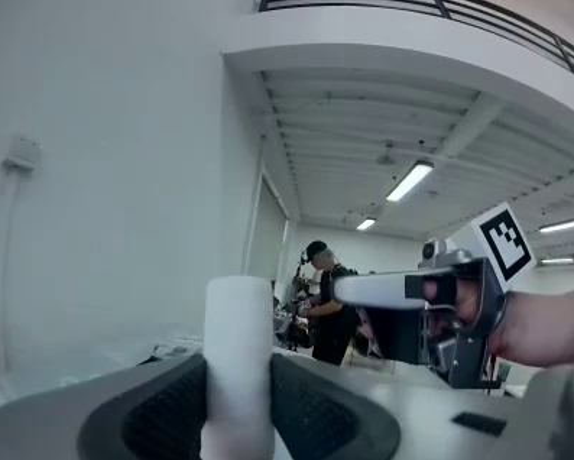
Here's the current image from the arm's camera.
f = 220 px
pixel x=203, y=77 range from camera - 1.099 m
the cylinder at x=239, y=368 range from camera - 0.084 m
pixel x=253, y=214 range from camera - 2.239 m
